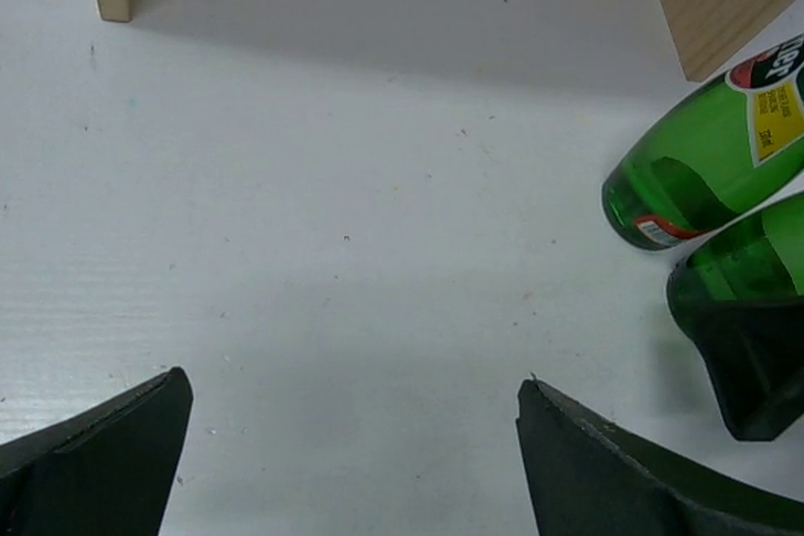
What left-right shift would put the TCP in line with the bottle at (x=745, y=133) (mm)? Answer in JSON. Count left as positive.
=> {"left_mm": -175}
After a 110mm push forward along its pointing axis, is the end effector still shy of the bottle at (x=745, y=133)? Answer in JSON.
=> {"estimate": true}
